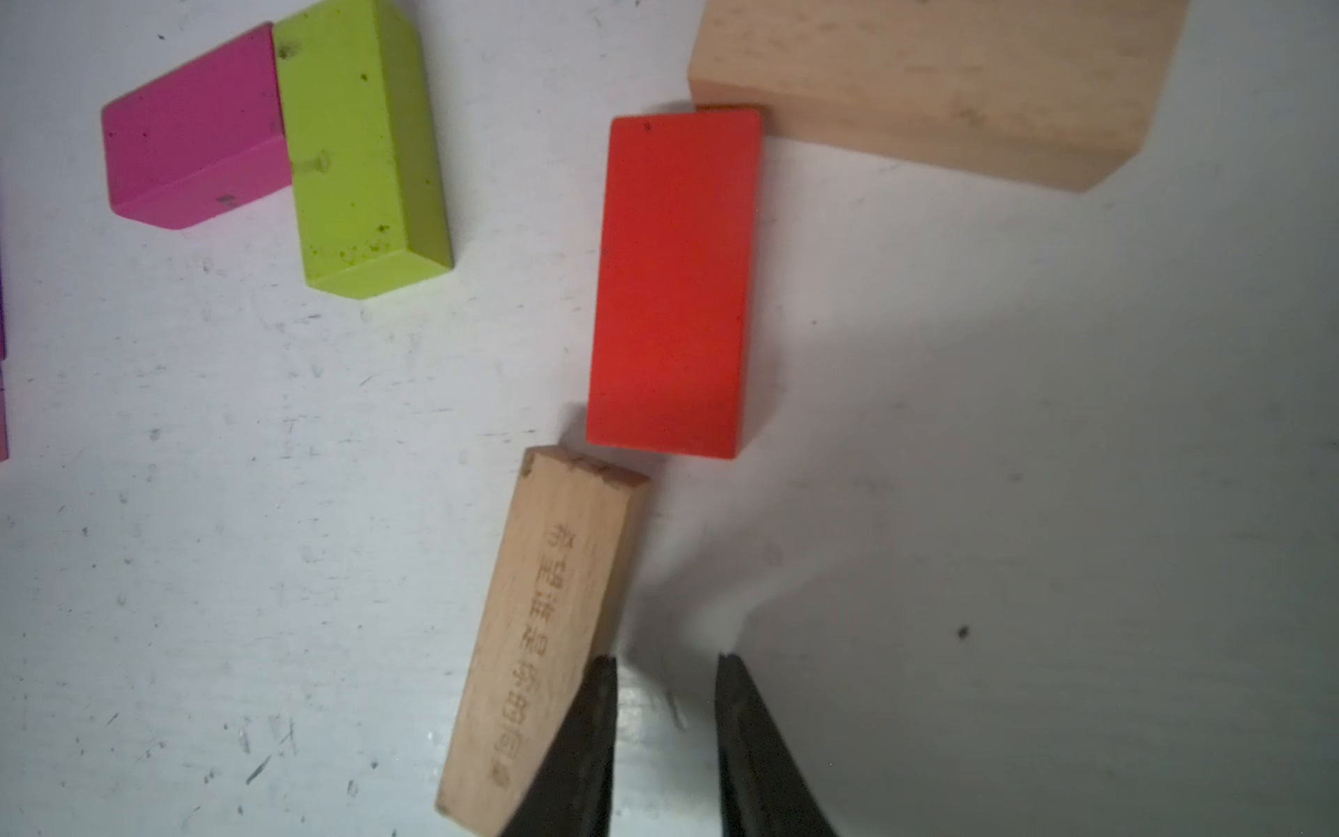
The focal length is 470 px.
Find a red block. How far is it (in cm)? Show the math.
Pixel: (673, 282)
Opposite edges: (598, 273), (752, 285)
Span in the image = sqrt((752 - 598)^2 + (285 - 273)^2) = 154 px
True span ≈ 3.0 cm
Depth = focal length * true span / span in the image = 470 * 3.0 / 154 = 9.2 cm
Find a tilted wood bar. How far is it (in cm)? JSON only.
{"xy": [544, 631], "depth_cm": 9.4}
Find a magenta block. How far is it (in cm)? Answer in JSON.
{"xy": [192, 130], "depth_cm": 12.0}
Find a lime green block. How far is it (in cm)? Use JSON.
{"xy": [355, 146], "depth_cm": 10.7}
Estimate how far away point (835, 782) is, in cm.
9.4
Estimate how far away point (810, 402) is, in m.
0.096
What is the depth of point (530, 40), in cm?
11.2
